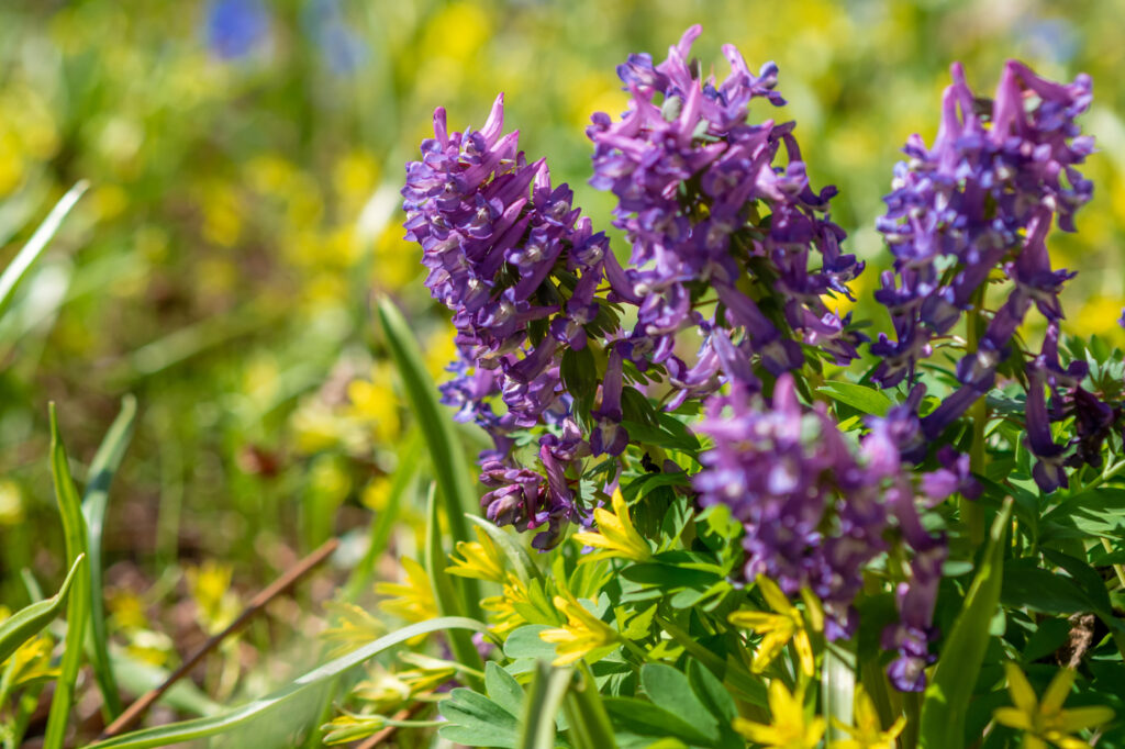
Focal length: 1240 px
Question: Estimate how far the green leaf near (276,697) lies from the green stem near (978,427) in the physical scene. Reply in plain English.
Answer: Around 0.133 m.

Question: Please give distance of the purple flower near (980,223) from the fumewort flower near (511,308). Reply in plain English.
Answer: Somewhere around 0.076 m.

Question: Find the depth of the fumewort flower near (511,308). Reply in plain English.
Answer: I'd estimate 0.209 m.

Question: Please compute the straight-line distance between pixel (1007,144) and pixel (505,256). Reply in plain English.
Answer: Around 0.080 m.

